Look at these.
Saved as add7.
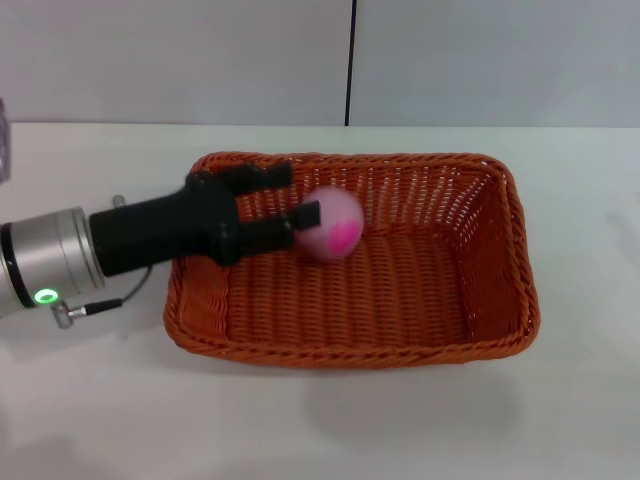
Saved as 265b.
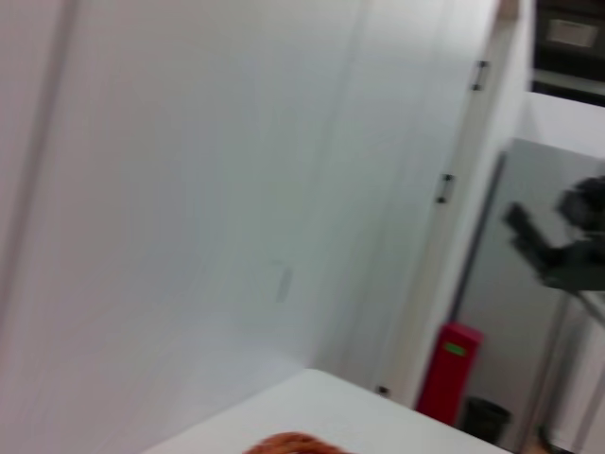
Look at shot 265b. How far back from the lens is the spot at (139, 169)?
363 mm
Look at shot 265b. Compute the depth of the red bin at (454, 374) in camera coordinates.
1626 mm
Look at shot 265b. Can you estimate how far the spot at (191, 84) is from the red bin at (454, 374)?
1436 mm
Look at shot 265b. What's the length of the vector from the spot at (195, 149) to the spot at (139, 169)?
56 mm
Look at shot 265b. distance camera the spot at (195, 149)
408 mm
